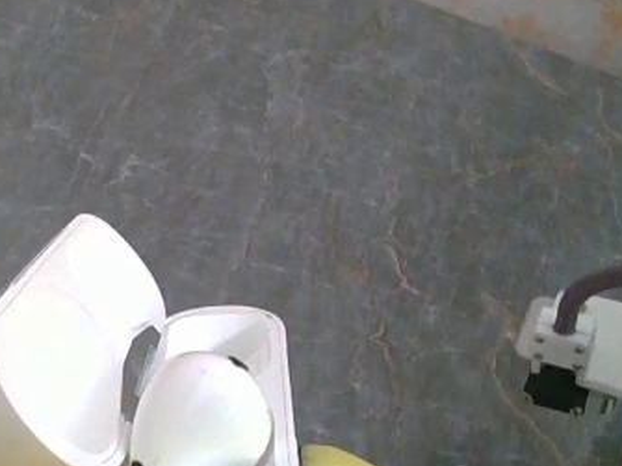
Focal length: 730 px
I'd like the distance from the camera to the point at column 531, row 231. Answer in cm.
51.5 cm.

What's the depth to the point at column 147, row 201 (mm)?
454 mm.

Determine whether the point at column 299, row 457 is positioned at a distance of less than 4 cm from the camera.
No.

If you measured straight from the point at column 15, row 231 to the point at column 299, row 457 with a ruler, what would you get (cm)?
37.0 cm.

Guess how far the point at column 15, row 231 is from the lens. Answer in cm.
41.3 cm.

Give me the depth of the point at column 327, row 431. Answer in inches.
14.8 in.

